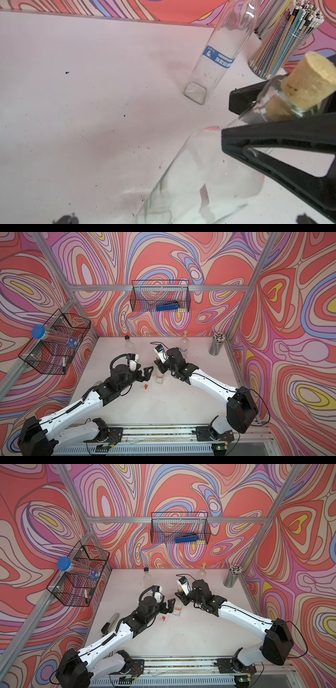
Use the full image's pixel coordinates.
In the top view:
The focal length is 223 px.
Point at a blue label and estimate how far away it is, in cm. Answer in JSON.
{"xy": [219, 57], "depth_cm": 38.0}
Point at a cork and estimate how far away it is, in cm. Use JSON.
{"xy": [311, 86], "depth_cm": 11.2}
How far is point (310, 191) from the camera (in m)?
0.124
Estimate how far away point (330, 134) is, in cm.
10.3
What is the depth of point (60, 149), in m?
0.310
